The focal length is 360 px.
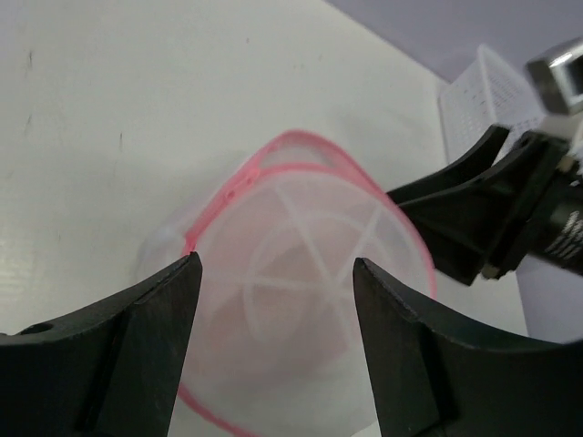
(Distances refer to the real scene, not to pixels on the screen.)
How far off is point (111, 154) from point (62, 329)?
256 millimetres

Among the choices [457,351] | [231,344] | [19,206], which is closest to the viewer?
[457,351]

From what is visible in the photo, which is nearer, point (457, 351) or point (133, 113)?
point (457, 351)

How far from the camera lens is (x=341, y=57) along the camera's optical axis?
0.520 meters

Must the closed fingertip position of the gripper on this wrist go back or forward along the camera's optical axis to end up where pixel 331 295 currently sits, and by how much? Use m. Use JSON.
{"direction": "forward", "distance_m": 0.041}

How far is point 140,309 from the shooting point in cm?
9.2

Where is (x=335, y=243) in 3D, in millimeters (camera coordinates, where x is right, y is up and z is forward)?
(25, -13, 198)

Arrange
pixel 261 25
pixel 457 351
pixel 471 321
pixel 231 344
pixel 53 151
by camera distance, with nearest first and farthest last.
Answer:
pixel 457 351 < pixel 471 321 < pixel 231 344 < pixel 53 151 < pixel 261 25

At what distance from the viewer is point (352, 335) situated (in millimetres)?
191

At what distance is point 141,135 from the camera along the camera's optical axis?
0.315 meters

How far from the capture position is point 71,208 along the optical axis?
26.8 centimetres

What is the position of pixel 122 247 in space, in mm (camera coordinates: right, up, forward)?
(-134, -21, 283)

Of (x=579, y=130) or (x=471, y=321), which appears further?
(x=579, y=130)

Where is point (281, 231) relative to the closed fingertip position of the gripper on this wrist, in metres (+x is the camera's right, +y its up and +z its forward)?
(0.001, 0.012, 0.046)

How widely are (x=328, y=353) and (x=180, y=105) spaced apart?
10.75 inches

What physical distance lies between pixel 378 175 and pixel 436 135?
8.30 inches

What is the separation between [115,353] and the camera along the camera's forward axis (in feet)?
0.259

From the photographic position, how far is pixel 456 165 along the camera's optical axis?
27.6 cm

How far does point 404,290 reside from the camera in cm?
10.3

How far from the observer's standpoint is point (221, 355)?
0.591 feet

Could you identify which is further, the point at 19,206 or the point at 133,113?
the point at 133,113

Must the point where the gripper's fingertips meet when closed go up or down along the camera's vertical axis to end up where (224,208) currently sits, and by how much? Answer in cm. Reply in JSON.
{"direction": "up", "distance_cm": 2.4}

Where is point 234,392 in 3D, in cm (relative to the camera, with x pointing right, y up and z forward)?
(-2.8, -8.8, 18.1)

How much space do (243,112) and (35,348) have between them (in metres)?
0.361

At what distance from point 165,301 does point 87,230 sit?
0.658 feet

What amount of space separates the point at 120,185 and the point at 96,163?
0.025 m

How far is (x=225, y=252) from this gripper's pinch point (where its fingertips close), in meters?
0.052
